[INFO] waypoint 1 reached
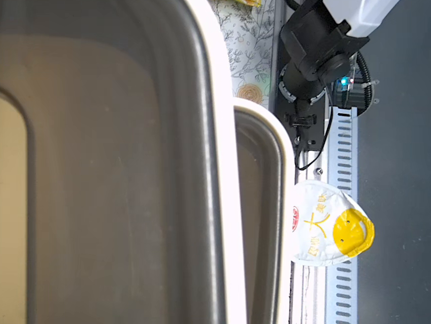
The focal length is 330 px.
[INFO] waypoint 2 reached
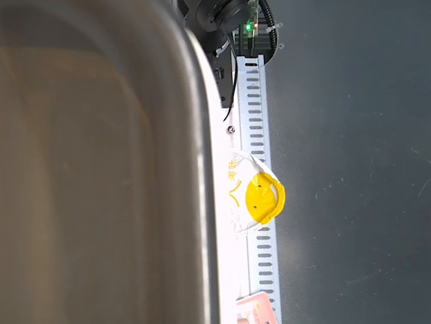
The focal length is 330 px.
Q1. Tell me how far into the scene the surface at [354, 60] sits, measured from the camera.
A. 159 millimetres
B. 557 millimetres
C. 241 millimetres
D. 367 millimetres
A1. B

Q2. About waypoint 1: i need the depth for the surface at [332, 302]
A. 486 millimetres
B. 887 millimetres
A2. A

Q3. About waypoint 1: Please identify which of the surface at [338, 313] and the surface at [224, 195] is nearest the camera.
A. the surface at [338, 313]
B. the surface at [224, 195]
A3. B

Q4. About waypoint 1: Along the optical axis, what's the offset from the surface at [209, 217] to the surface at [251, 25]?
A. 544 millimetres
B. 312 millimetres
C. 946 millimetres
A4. A

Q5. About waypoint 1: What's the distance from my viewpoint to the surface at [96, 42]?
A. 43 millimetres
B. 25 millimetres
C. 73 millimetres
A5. C

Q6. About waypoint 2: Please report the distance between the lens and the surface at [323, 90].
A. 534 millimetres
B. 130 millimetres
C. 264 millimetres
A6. A

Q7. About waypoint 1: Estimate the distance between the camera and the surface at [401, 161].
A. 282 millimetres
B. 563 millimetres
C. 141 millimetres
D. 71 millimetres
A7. B

